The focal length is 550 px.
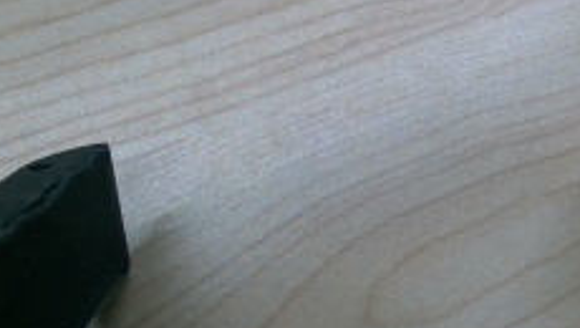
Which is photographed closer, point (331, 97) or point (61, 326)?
point (61, 326)

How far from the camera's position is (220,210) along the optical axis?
102mm

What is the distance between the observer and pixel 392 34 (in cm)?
11.5

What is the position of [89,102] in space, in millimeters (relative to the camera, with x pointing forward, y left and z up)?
(114, 39, 12)

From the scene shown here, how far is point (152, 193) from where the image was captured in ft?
0.34

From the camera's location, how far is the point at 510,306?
0.296 ft

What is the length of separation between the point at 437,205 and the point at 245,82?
4.6cm

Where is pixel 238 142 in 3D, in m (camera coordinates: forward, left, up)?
(0.108, 0.010, 0.004)

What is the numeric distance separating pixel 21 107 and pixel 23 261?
0.191 feet

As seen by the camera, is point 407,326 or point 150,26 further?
point 150,26

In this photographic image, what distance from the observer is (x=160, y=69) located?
11.6 cm

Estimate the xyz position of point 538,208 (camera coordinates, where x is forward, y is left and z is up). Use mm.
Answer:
(97, -46, -8)

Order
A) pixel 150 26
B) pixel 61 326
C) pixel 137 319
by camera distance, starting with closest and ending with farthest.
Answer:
1. pixel 61 326
2. pixel 137 319
3. pixel 150 26

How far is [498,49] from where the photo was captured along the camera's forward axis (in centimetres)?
11.2

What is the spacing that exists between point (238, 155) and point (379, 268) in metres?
0.03

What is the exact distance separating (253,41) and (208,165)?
0.096ft

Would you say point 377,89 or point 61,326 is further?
point 377,89

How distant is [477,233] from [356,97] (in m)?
0.04

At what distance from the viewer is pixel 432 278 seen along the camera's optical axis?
0.307 feet

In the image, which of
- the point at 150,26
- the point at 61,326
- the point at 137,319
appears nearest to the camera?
the point at 61,326

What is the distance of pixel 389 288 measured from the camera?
9.3cm

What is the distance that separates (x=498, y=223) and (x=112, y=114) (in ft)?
0.25

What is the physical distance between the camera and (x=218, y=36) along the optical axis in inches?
4.67
